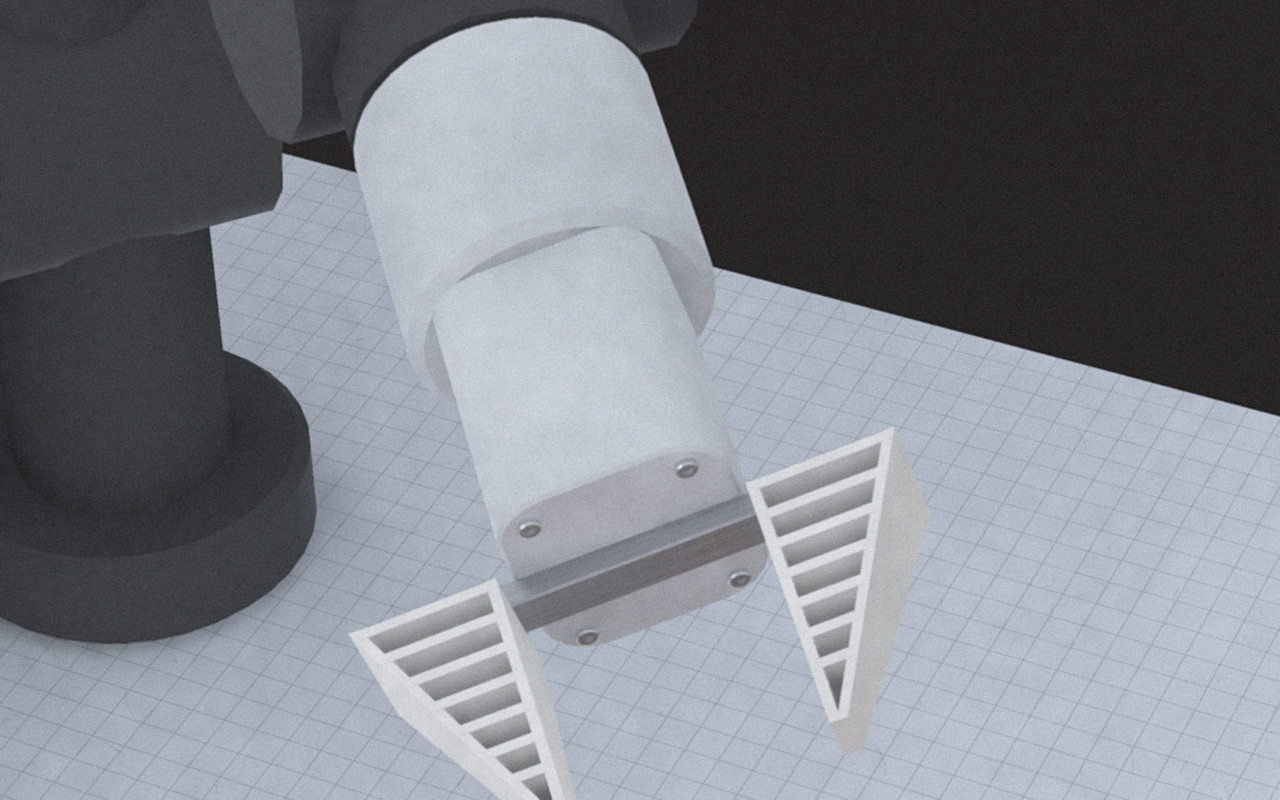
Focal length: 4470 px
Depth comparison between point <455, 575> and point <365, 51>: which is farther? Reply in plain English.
Probably point <455, 575>.
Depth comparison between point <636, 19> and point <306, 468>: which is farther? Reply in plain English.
Probably point <306, 468>.
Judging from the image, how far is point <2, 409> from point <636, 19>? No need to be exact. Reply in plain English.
Best guess: 0.4m.
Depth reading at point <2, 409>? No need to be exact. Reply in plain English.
It's 1.4m away.
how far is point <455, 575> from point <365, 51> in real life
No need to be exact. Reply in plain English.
approx 0.4m
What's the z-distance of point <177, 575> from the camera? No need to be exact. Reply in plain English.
Around 1.4m.
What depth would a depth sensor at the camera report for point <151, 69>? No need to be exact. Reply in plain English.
It's about 1.3m away.
